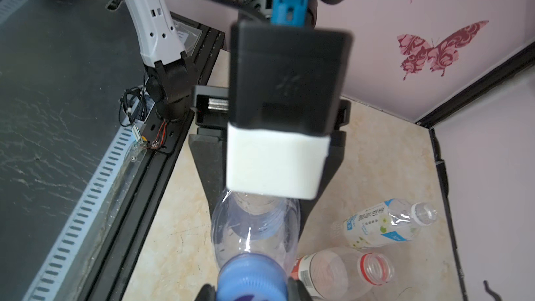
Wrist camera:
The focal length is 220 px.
**Question:** If the taller white-green-labelled bottle at (387, 223) is handed over to where the cap at (252, 293) sits, which way does it travel in the image, left or right?
a. left
b. right
**Answer:** a

**Question:** Which half of the photo, left or right, would you crop off to get rid of the taller white-green-labelled bottle at (387, 223)?
a. right
b. left
**Answer:** a

